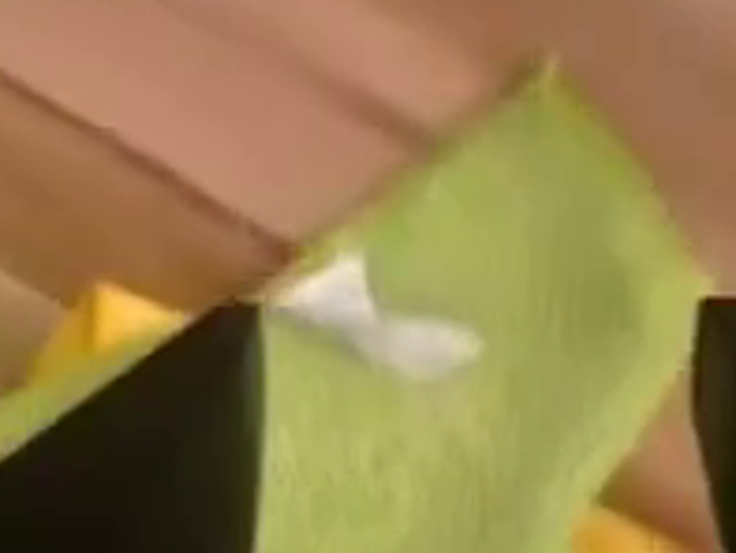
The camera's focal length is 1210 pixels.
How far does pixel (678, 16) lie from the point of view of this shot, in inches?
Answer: 8.5 in
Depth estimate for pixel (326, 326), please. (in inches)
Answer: 9.6 in
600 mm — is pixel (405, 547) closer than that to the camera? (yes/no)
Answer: yes
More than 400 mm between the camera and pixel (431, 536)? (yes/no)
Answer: no
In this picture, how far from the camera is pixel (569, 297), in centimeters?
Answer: 24.0 cm
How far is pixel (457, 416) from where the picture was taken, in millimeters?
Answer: 243 mm
